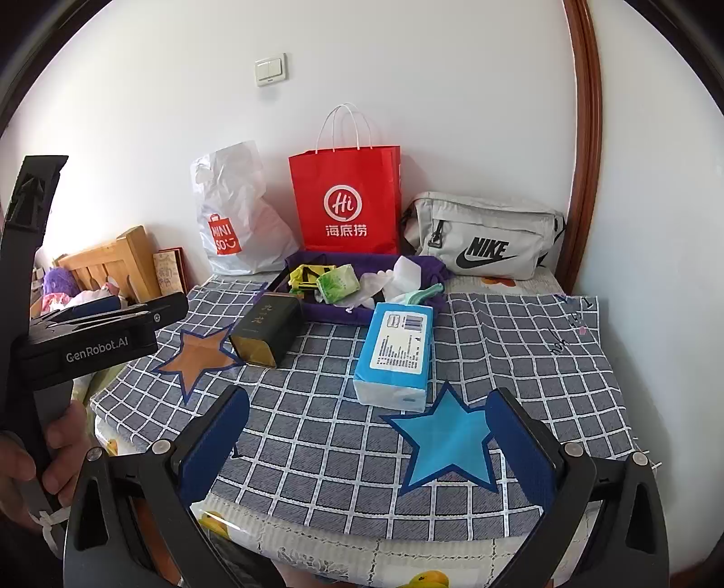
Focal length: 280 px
Prompt: Tell me how far into the scene the purple tray at 335,315 sits, measured from the camera. Give it in metres.
Response: About 0.48 metres

Prompt: Tell me how far into the scene the yellow packet at 306,274 sits, measured from the camera. Give it in metres.
Response: About 0.57 metres

Prompt: Tell me how far into the scene the dark tin at 267,330 sits, measured from the camera. Give it in metres.
Response: About 0.40 metres

Prompt: Tell me how far into the scene the green tissue packet at 338,284 sits, measured from the camera. Give it in metres.
Response: About 0.53 metres

Prompt: Tell me how far into the scene the blue tissue pack at 396,355 sits, measured from the camera. Give it in metres.
Response: About 0.35 metres

Prompt: Tell me how far into the scene the grey checked cloth at 344,434 sits, measured from the camera. Give it in metres.
Response: About 0.32 metres

